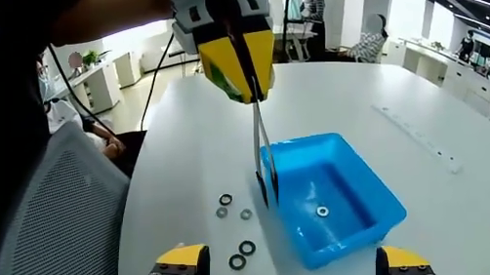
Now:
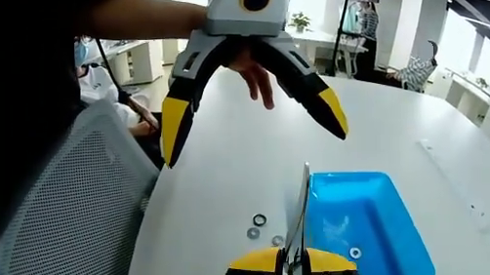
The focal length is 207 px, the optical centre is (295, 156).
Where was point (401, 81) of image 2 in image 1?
[354, 57]
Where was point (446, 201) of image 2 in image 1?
[410, 152]
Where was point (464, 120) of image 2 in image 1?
[421, 81]
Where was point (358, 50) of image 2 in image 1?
[307, 35]
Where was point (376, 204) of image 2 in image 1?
[335, 164]
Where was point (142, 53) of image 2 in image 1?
[98, 80]
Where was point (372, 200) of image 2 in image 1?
[330, 161]
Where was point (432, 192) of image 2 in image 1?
[394, 146]
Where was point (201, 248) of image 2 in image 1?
[177, 236]
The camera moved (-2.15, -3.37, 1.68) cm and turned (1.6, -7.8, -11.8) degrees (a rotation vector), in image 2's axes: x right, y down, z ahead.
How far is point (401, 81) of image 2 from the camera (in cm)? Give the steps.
In image 1: (354, 57)
Lens distortion: too large to triangulate
Estimated depth ≈ 195.0 cm
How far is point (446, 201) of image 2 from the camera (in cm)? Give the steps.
In image 1: (410, 152)
Lens distortion: too large to triangulate
Estimated depth ≈ 31.6 cm
